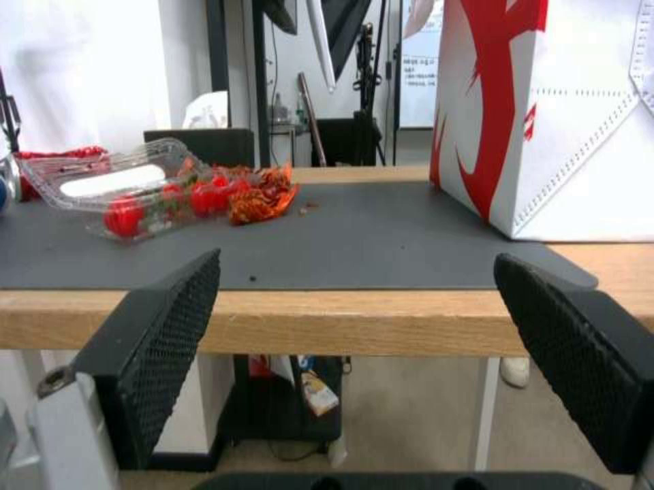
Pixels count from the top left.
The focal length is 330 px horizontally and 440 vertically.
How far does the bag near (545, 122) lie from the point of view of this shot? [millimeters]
It's about 272 mm away.
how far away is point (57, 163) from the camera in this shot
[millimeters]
Looks like 406 mm.
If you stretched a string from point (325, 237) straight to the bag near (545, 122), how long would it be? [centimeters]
Straight line: 20.3 cm.
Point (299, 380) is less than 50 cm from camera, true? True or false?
false
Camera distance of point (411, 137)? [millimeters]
Its depth is about 2671 mm.
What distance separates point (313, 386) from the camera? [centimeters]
About 124.7 cm from the camera.
